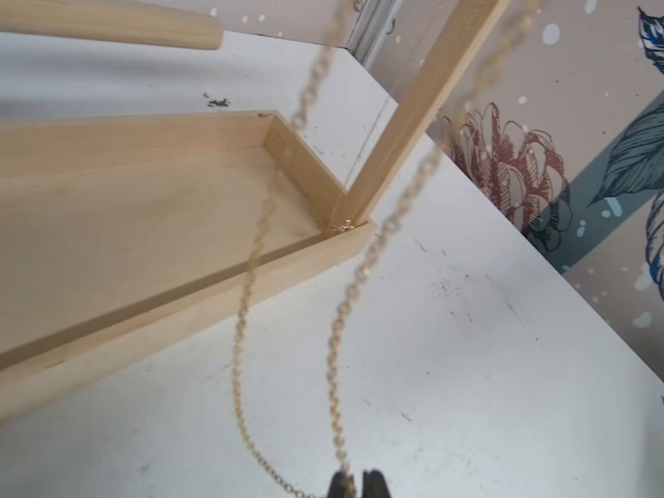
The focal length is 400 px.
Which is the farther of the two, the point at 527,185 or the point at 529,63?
the point at 527,185

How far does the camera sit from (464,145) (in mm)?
671

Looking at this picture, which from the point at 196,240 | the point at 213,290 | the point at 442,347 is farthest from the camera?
the point at 442,347

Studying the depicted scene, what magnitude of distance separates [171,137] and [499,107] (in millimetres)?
491

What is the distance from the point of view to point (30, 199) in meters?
0.264

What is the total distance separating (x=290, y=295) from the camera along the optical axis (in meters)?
0.311

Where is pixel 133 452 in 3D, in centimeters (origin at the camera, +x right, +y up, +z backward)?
(-9.8, -9.5, -20.4)

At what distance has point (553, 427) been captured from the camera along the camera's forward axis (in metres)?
0.347

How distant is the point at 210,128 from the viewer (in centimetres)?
35.2

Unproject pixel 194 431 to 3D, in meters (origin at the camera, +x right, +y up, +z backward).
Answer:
(-0.074, -0.093, -0.221)

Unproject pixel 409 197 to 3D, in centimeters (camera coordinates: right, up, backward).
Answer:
(9.5, 5.8, -48.5)

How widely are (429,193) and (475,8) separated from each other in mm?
293

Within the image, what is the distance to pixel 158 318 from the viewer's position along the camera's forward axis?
0.699 ft

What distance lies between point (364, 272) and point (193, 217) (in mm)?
150

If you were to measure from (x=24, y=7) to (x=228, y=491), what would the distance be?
211 mm

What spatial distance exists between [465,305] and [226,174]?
0.849 feet

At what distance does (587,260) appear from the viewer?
577mm

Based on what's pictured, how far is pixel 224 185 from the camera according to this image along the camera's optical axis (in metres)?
0.352

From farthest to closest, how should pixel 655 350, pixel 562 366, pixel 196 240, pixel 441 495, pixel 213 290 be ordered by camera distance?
pixel 655 350 > pixel 562 366 > pixel 196 240 > pixel 441 495 > pixel 213 290

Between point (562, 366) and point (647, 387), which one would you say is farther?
point (647, 387)

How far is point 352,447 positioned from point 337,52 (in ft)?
1.955

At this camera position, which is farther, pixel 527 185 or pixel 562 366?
pixel 527 185

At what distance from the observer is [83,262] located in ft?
0.830
